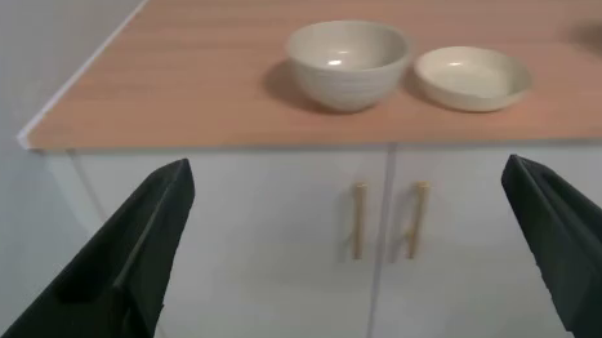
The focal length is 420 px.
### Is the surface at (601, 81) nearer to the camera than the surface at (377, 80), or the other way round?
The surface at (377, 80).

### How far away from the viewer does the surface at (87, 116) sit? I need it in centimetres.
50.1 cm.

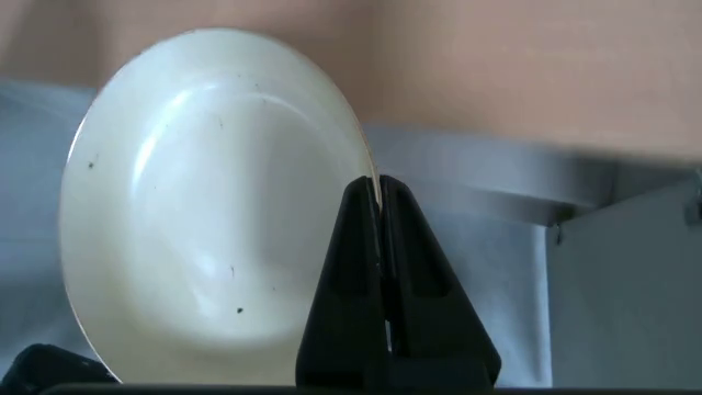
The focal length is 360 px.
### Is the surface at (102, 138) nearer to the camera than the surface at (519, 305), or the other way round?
The surface at (102, 138).

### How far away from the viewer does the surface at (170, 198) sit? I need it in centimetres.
17.3 cm.

